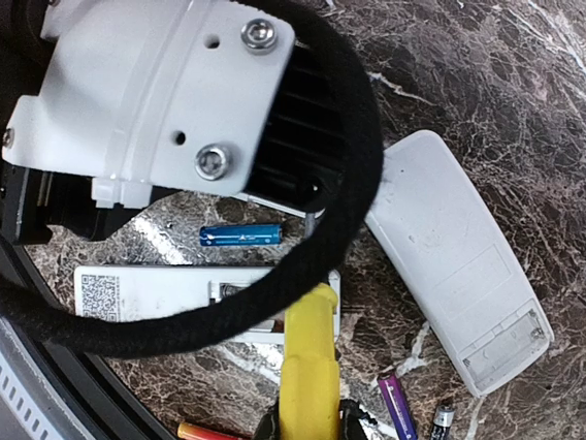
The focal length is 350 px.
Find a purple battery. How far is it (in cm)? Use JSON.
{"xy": [390, 386], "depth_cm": 16.4}
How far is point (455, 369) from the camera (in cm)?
16.9
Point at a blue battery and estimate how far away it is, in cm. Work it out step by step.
Position in the image: (263, 232)
Endpoints: (199, 234), (281, 234)
Apparent size = 281 - 199 = 82 px
True size ≈ 4.2 cm
Distance = focal length · true size / apparent size = 350 · 4.2 / 82 = 17.9 cm
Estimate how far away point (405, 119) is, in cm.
17.2
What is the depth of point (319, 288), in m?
0.109
